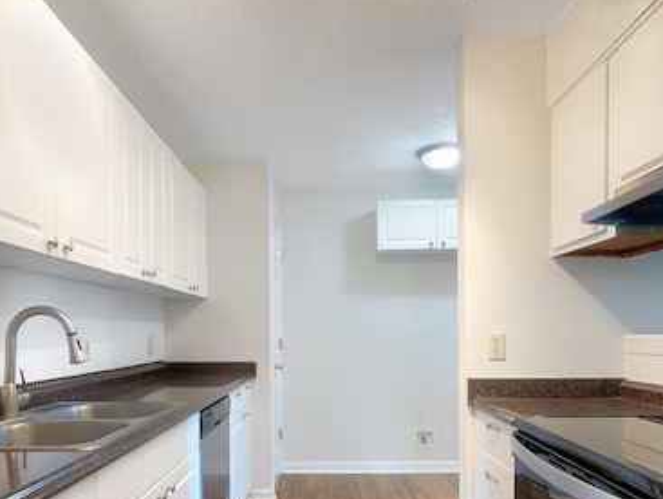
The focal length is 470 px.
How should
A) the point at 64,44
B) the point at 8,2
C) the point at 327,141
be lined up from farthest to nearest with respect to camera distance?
the point at 327,141 > the point at 64,44 > the point at 8,2

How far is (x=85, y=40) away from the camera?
2.05 metres

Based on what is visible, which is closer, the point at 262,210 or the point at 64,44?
the point at 64,44

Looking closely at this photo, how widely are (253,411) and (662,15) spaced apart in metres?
2.97

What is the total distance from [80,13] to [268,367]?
229 centimetres

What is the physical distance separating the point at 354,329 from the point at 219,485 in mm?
1944

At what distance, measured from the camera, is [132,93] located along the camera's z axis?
2.50 m

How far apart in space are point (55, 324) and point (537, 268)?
2.05 meters

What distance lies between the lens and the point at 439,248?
378cm

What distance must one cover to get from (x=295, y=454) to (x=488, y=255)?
2686mm

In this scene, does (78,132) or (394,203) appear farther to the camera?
(394,203)

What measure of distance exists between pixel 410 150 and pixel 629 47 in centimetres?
178

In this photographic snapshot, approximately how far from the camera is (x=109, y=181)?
187cm

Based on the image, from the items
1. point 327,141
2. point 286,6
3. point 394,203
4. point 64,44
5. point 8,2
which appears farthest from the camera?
point 394,203

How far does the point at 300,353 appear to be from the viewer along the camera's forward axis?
3967mm

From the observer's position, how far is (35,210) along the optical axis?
4.45 ft

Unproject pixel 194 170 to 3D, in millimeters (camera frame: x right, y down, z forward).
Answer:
(-992, -551, 3448)

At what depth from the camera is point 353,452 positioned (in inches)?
151

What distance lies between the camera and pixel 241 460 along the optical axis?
278cm

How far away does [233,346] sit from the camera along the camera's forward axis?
3281 mm

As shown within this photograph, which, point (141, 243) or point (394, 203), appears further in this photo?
point (394, 203)

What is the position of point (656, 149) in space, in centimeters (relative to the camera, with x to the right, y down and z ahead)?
(96, -29, 142)

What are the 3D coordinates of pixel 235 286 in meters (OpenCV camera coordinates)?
(-0.68, 0.27, 3.32)
